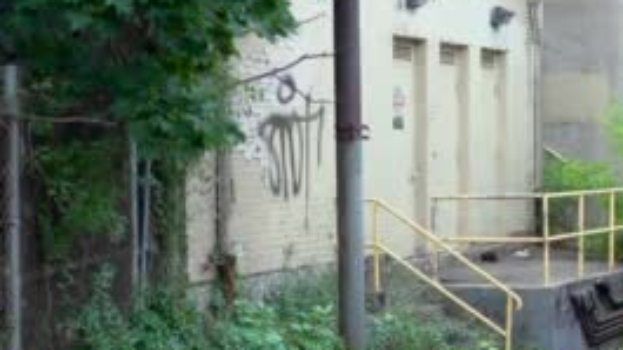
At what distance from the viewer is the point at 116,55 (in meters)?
9.48

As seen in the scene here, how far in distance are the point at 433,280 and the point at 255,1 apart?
7547mm

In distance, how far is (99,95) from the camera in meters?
9.86

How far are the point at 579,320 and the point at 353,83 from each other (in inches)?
222

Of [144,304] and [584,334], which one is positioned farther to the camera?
[584,334]

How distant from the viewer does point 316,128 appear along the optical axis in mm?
15571

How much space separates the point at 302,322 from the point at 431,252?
5.31 metres

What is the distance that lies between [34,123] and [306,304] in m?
4.96

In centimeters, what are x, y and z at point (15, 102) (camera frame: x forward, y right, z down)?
(911, -178, -44)

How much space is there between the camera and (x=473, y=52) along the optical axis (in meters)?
20.0

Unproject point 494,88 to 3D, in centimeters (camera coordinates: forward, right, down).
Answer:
(2090, 257, -122)

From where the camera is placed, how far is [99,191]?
9925mm

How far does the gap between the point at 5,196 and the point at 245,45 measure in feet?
16.9

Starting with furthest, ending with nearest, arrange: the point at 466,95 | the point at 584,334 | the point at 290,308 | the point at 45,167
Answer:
1. the point at 466,95
2. the point at 584,334
3. the point at 290,308
4. the point at 45,167

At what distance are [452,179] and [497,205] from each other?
1.34 metres

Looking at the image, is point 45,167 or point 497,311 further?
point 497,311

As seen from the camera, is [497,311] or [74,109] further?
[497,311]

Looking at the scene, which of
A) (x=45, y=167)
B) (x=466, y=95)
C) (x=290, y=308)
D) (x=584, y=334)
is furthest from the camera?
(x=466, y=95)

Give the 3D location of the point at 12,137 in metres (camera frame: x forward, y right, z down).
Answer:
(9.12, -1.80, -0.23)

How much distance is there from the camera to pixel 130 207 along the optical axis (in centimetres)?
1084

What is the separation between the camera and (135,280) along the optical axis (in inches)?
433

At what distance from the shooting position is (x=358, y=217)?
40.6 feet

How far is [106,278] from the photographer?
1029 centimetres
